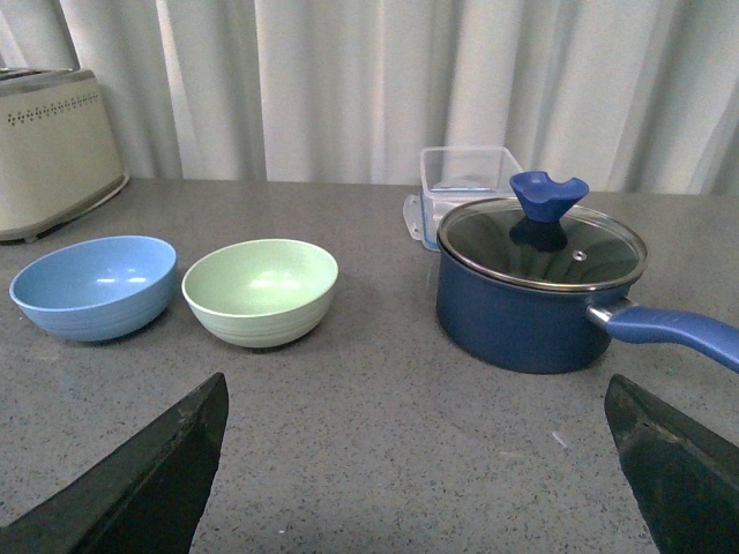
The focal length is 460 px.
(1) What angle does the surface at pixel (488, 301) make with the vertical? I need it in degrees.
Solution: 4°
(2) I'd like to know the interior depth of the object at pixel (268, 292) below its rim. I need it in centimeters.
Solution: 5 cm
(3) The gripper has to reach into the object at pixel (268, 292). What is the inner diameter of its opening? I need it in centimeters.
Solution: 13 cm
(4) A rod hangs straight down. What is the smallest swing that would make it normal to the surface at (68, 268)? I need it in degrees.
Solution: 62°
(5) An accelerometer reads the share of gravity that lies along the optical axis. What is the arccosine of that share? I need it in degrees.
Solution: 60°
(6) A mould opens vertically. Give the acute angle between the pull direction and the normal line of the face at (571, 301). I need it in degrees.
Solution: 85°
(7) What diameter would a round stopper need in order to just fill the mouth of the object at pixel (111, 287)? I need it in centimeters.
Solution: 13 cm
